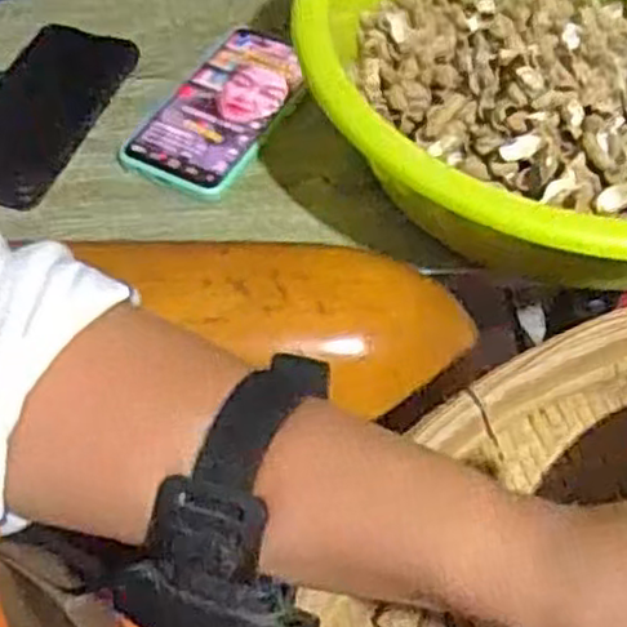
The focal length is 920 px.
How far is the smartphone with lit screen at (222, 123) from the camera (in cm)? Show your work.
Edges: (286, 43), (155, 180)
Actual size ≈ 12.6 cm
Size in pixels = √((286 − 155)² + (180 − 43)²) = 190 px
Depth = focal length × actual size ÷ size in pixels = 920 × 12.6 ÷ 190 = 61.0 cm
